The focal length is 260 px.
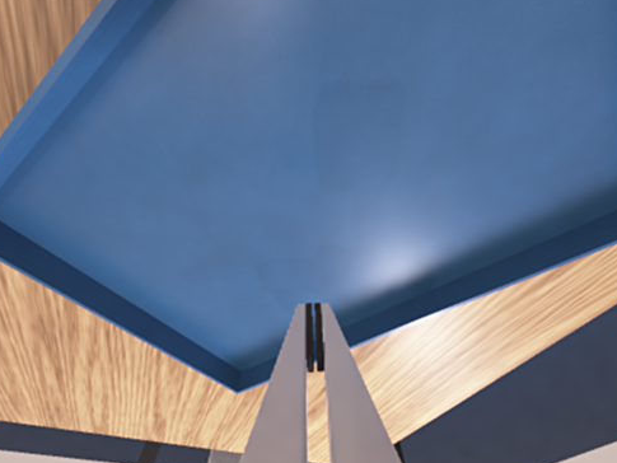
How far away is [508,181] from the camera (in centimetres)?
13.2

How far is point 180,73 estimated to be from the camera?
0.105 metres

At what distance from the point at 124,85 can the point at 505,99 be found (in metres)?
0.162

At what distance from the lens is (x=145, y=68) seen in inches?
4.11

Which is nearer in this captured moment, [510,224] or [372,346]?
[510,224]

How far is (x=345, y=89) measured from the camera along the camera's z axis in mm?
109

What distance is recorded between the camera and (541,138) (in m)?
0.120

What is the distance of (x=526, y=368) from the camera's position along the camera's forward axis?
6.423 feet

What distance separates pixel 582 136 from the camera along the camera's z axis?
120mm

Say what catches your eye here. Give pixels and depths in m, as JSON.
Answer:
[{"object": "tray", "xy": [316, 160], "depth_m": 0.125}]

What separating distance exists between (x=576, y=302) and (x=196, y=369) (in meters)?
0.287

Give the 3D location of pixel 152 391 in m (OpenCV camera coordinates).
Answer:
(-0.155, 0.158, 0.251)

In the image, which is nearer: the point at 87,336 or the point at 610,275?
the point at 610,275

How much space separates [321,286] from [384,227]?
0.059 metres

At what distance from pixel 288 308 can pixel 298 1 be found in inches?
6.49

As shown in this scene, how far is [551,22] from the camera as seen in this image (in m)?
0.098

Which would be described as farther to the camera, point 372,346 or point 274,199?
point 372,346

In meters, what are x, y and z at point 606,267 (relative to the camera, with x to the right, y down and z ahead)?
(0.197, 0.024, 0.168)
